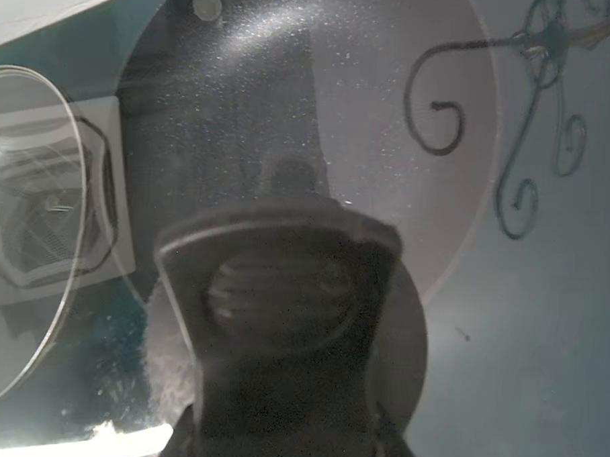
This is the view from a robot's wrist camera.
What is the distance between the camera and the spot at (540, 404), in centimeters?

32 centimeters.

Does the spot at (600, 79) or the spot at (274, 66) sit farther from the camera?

The spot at (274, 66).

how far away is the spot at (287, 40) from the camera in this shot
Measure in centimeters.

38 centimeters.

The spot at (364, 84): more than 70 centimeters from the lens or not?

Nope.

